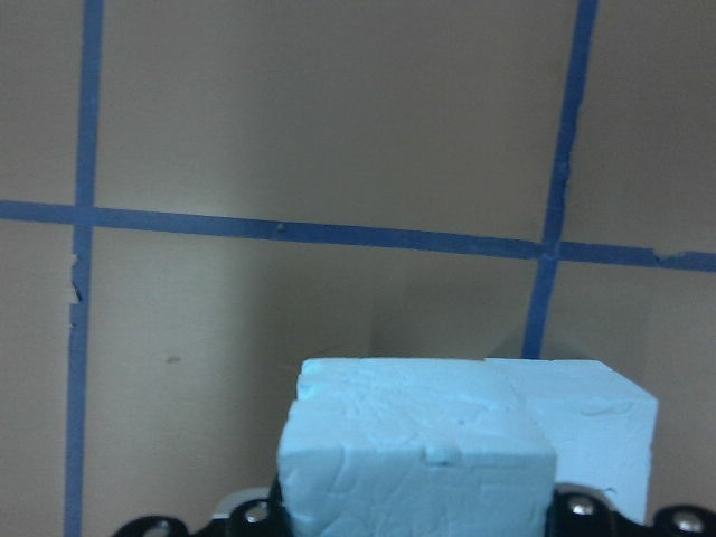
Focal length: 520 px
What's the length of the vector from pixel column 640, row 133 to pixel column 357, row 63? Report lengths in m. Answer in JSON. -> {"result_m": 0.147}
What is the direct line distance between pixel column 416, row 215 and pixel column 47, row 512? Report lengths in m. Answer in JSON. -> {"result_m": 0.261}
Measure how far pixel column 642, row 107 and pixel column 693, row 404 are from each other. Report lengths in m. Answer in JSON. -> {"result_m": 0.160}
How far does the camera sit from pixel column 47, row 512? Report lengths in m. Answer in JSON. -> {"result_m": 0.286}
What is the depth value of pixel column 642, row 107? Report lengths in m. Answer in JSON. -> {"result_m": 0.260}
How far away from the viewer does pixel column 416, row 215 sit? Report lengths in m. Answer in JSON. -> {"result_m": 0.266}
